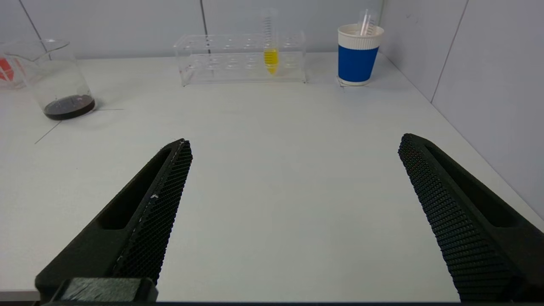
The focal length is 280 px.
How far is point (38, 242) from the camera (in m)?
0.25
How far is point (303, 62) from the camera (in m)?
0.56
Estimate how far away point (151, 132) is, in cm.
39.5
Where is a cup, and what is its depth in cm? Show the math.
Location: (358, 47)
Edge pixels: (360, 35), (360, 85)
Size in the image = 85 - 35 = 50 px
True size ≈ 8.5 cm
Distance = focal length × true size / size in the image = 280 × 8.5 / 50 = 47.6 cm
